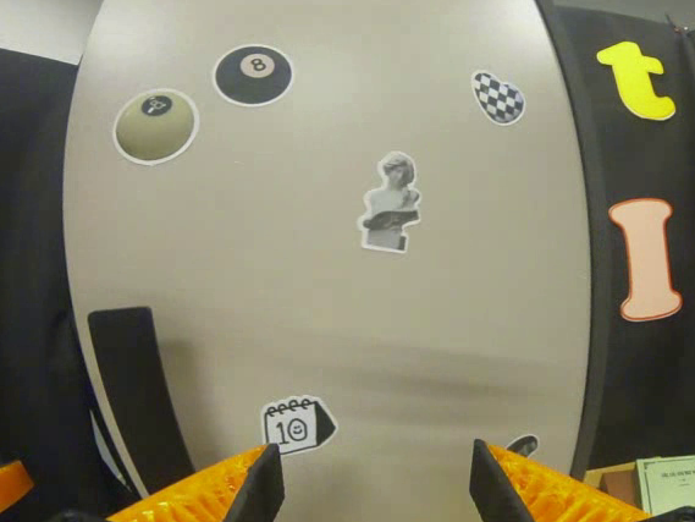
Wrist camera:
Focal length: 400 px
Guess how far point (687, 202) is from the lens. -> 66.7 centimetres, roughly.
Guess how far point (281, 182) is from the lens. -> 24.4 centimetres, roughly.
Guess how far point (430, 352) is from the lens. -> 26.7 centimetres, roughly.
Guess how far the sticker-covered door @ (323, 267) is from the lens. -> 25.1 centimetres, roughly.
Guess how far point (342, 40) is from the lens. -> 24.6 centimetres, roughly.
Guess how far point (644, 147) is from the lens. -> 71.2 centimetres, roughly.
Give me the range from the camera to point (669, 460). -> It's roughly 43.5 centimetres from the lens.
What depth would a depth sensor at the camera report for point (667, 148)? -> It's about 69.2 centimetres away.
